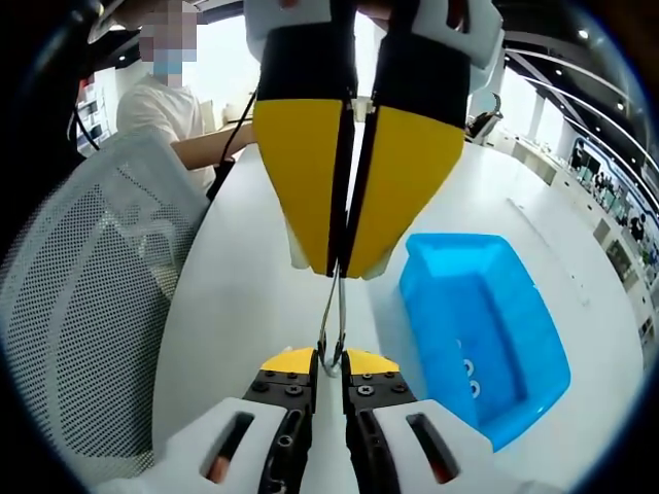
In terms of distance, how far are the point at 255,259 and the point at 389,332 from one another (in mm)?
142

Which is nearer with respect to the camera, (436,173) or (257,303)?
(436,173)

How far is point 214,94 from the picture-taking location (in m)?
2.845

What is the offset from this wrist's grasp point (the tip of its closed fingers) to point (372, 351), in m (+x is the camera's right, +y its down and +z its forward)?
(0.026, 0.013, 0.024)

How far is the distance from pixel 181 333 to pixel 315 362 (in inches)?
5.23

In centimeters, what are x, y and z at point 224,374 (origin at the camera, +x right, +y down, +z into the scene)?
(-7.8, 9.0, 12.8)

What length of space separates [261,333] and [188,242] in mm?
173

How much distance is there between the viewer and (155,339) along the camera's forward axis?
0.507ft

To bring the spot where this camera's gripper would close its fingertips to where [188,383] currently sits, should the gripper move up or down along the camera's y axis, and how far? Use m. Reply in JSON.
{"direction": "down", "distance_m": 0.038}

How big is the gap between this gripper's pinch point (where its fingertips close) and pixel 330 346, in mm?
28

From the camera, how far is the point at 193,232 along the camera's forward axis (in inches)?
9.78

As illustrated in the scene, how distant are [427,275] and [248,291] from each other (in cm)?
14.6

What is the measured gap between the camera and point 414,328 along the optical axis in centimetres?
15.7

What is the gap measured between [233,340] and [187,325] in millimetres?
47

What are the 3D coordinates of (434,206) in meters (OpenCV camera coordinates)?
(0.153, -0.068, 0.296)

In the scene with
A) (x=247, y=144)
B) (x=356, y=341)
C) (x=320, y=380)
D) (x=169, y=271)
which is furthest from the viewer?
(x=247, y=144)

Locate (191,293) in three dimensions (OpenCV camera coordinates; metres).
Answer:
(-0.133, 0.040, 0.172)

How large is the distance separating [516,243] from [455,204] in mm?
123

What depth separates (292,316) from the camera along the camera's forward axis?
168 millimetres

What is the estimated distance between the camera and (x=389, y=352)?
0.149 metres

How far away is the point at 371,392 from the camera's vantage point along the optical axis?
65 mm

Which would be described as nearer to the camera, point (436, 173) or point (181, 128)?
point (436, 173)

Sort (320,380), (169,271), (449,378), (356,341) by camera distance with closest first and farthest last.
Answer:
1. (449,378)
2. (320,380)
3. (356,341)
4. (169,271)

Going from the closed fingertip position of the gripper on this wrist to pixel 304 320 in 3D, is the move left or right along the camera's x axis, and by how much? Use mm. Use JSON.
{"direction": "left", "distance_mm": 26}

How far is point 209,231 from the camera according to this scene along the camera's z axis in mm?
234

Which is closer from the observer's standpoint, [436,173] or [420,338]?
[436,173]

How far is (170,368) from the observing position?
12.0cm
